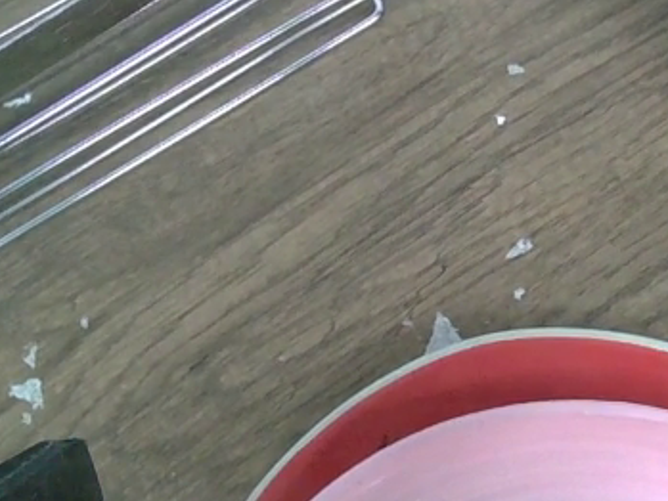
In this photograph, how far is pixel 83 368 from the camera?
1.005ft

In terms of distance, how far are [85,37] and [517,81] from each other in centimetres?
15.6

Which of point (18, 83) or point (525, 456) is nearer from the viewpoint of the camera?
point (525, 456)

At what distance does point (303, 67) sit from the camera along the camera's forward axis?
0.321 m

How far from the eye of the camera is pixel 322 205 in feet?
0.970

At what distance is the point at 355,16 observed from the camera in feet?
1.058

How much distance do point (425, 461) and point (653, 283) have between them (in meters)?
0.109

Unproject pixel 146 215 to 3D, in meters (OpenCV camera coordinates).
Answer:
(-0.076, -0.015, 0.322)

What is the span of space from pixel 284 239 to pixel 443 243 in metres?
0.063

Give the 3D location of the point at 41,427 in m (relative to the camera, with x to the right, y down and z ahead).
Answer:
(-0.109, 0.066, 0.303)

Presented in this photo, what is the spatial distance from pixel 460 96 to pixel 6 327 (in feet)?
0.675

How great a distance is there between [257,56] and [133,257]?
10.0cm

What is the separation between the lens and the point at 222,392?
283mm

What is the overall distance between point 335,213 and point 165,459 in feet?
0.354

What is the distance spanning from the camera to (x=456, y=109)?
0.953 ft

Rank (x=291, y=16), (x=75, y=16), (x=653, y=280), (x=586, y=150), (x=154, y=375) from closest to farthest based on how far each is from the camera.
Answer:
(x=75, y=16), (x=653, y=280), (x=586, y=150), (x=154, y=375), (x=291, y=16)

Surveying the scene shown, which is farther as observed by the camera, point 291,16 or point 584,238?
point 291,16

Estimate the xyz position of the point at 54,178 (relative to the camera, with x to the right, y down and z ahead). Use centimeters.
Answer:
(-12.0, -3.2, 34.4)

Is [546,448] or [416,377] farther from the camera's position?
[416,377]

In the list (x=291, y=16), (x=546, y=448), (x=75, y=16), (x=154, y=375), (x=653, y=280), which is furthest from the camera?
(x=291, y=16)

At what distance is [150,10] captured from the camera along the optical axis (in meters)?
0.362

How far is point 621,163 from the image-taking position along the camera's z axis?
0.855ft

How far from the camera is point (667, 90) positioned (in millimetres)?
264
